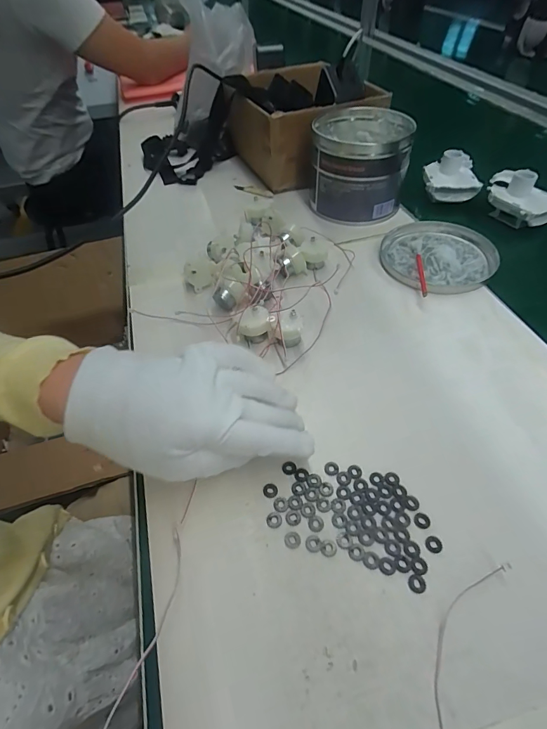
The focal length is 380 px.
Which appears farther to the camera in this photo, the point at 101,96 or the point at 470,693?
the point at 101,96

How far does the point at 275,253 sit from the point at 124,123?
1.940ft

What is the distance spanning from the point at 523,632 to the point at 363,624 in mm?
91

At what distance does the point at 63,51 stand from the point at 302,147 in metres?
0.64

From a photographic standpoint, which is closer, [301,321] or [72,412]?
[72,412]

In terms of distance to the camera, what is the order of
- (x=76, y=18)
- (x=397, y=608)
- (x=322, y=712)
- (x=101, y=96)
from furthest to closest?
(x=101, y=96), (x=76, y=18), (x=397, y=608), (x=322, y=712)

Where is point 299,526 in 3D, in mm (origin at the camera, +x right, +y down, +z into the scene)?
(18, 112, 262)

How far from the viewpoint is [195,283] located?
0.42 metres

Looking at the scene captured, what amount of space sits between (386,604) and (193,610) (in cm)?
11.8

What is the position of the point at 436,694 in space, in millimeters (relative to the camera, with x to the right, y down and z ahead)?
(88, 178, 204)

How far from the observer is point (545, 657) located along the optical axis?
8.31 inches

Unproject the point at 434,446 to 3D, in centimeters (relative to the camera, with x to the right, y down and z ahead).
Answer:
(12.8, 6.5, 30.0)

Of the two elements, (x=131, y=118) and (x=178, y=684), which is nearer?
(x=178, y=684)

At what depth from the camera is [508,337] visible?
368 mm

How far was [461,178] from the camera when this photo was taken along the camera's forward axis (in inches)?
20.91

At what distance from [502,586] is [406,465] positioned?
0.09 metres

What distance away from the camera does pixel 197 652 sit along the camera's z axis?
0.710 feet

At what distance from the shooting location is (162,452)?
0.23 metres

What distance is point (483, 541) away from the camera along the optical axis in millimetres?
251

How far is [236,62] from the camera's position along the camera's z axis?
0.58m

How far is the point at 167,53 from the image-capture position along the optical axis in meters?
0.86

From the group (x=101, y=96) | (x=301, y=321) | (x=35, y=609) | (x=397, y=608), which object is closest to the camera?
(x=397, y=608)

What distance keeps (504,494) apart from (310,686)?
7.13 inches
